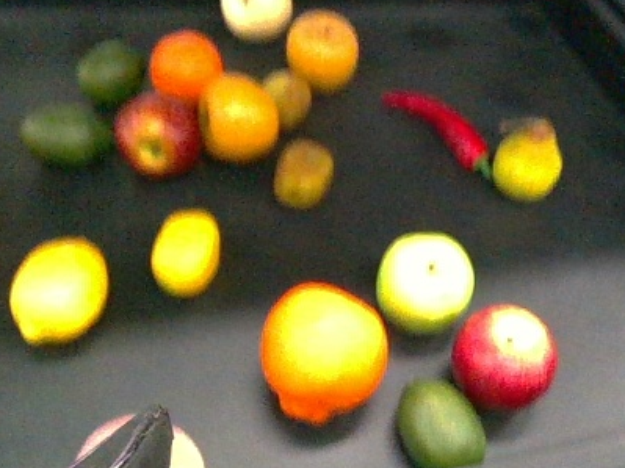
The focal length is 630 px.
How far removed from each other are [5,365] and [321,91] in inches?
18.05

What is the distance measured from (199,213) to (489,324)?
29.6 centimetres

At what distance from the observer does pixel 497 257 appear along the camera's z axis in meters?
0.608

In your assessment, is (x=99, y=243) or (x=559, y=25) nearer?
(x=99, y=243)

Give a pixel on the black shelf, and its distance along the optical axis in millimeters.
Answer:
(621, 284), 598 millimeters

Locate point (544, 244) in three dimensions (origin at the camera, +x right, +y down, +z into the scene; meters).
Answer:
(0.239, 0.011, 0.625)

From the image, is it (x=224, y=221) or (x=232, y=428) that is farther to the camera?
(x=224, y=221)

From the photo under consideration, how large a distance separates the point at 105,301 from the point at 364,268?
0.229 metres

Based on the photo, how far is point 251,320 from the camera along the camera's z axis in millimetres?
538

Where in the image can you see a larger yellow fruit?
[58,290]

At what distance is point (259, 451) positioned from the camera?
0.459 meters

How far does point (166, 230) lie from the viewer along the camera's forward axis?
55.3cm

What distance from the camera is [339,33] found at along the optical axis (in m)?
0.748

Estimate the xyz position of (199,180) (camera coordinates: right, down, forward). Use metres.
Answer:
(-0.112, -0.052, 0.649)

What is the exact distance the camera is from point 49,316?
48.6 cm

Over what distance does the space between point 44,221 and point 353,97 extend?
0.373m

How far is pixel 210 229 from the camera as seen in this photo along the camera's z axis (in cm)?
55.9

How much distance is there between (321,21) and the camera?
0.758 m

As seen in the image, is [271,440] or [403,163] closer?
[271,440]
